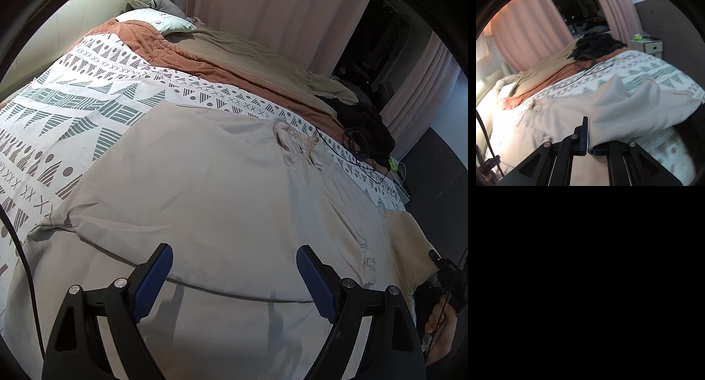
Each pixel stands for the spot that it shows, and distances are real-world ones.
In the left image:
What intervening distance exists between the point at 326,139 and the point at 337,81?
51.93 inches

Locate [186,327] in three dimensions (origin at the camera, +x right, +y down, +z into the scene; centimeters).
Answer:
(-3.8, 10.7, 11.8)

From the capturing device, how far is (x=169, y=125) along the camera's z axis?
0.857 feet

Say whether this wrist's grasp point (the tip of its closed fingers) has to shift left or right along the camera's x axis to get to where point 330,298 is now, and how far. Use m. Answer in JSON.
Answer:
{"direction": "right", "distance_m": 0.045}

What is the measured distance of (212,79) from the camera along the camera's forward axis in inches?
19.04

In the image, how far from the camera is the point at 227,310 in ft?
0.462

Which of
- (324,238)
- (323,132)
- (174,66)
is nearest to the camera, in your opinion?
(324,238)

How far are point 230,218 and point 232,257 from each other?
0.046m

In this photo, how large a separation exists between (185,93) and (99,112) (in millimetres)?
212

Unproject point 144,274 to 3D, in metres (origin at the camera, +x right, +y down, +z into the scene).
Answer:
(-0.044, 0.038, 0.077)

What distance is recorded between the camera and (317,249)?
22.0cm

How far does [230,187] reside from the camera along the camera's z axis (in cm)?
23.3

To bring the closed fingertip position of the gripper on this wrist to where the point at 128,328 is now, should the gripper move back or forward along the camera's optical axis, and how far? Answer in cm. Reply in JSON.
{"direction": "back", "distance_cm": 8.7}

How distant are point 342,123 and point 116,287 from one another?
908mm

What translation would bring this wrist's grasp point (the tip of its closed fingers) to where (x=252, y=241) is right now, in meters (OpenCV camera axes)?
(0.023, 0.014, 0.067)

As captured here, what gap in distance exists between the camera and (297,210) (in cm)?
25.5

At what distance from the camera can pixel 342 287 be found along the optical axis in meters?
0.067

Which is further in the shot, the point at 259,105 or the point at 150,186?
the point at 259,105

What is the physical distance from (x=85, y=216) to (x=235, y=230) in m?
0.159

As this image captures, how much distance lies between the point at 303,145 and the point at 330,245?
27.4cm

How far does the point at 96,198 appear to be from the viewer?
0.467 ft

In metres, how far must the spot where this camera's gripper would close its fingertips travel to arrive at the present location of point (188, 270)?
0.054

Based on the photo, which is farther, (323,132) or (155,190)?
(323,132)

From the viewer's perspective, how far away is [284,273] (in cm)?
18.5

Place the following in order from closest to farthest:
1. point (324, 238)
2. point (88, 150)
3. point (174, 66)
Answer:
point (88, 150) < point (324, 238) < point (174, 66)

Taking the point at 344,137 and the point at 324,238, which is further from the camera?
the point at 344,137

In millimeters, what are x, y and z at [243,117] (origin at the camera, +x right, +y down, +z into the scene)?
(25, -177, 368)
